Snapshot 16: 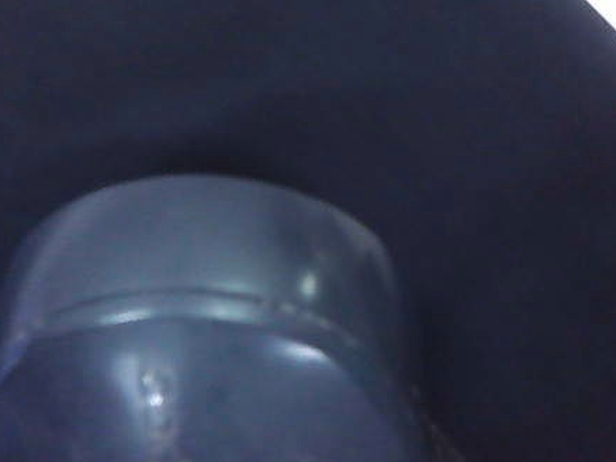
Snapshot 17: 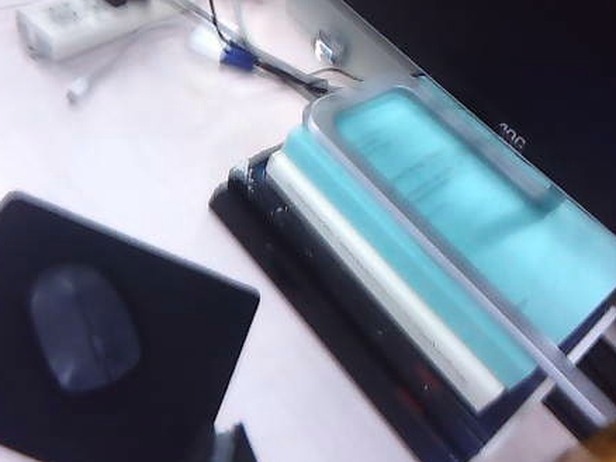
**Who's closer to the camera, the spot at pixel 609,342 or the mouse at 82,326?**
mouse at 82,326

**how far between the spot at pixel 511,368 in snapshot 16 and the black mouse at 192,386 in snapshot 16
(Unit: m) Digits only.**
0.069

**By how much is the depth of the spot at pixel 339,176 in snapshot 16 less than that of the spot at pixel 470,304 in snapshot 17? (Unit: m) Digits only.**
0.348

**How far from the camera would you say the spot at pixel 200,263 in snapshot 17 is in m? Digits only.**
0.535

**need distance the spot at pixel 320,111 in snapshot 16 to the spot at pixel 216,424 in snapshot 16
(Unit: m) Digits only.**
0.058

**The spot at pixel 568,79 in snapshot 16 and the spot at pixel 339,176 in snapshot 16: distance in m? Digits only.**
0.045

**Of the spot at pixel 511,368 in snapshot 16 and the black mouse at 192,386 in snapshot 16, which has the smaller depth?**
black mouse at 192,386 in snapshot 16

